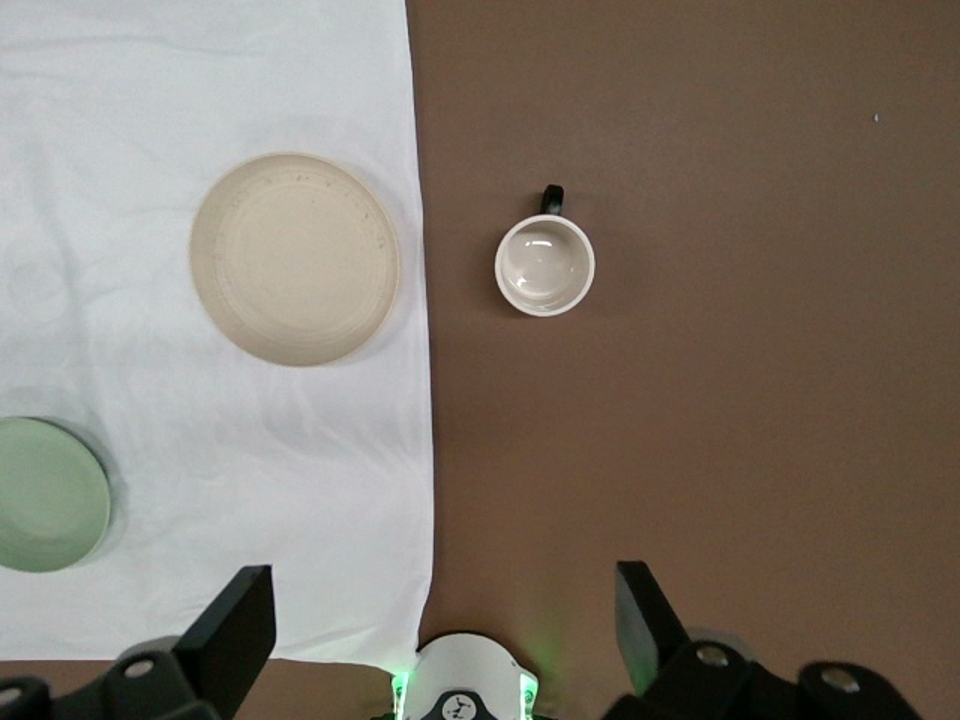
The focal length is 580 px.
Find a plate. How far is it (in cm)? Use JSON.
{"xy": [294, 254], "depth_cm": 63.7}
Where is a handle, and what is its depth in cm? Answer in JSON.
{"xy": [551, 203], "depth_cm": 59.7}
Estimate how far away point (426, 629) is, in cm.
74.1
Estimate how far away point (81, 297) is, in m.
0.659
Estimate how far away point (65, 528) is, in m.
0.711
